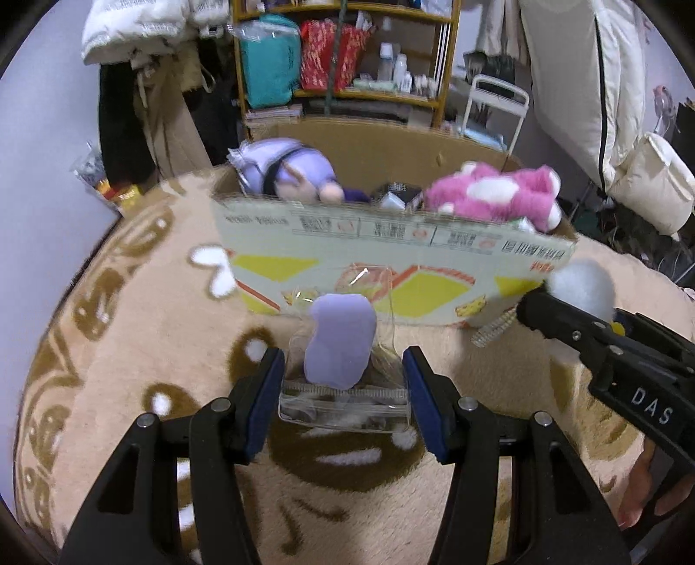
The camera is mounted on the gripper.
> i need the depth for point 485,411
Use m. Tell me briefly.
About 0.069 m.
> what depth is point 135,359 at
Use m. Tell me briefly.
Looks like 0.176 m.
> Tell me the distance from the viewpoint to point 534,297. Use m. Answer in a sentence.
Its depth is about 0.125 m.
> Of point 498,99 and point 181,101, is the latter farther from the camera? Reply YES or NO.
YES
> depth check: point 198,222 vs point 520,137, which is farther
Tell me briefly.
Point 520,137, by depth.
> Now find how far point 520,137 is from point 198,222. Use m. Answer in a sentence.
It comes to 1.347 m.
